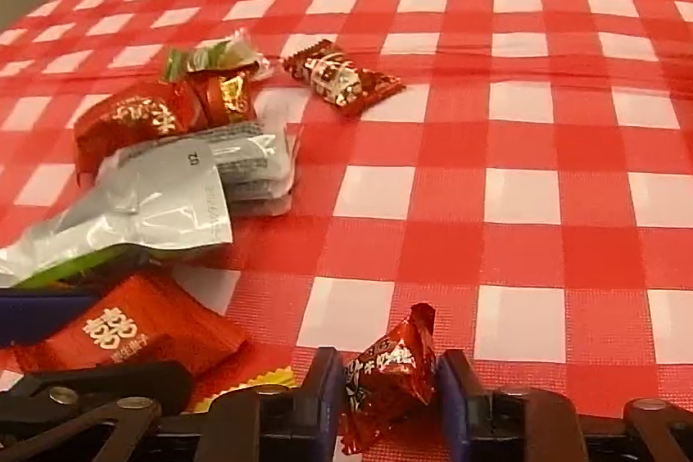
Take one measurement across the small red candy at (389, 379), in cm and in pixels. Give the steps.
Real span ≈ 2.1 cm
Edge pixels: (364, 350), (418, 412)
Apparent span = √((418 − 364)² + (412 − 350)²) = 82 px
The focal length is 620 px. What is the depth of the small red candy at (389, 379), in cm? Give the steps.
Distance = focal length × real span ÷ apparent span = 620 × 2.1 ÷ 82 = 15.9 cm
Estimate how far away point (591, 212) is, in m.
0.209
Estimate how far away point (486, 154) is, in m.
0.237
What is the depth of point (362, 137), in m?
0.254
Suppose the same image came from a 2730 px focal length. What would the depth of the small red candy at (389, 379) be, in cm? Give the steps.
Distance = focal length × real span ÷ apparent span = 2730 × 2.1 ÷ 82 = 69.9 cm
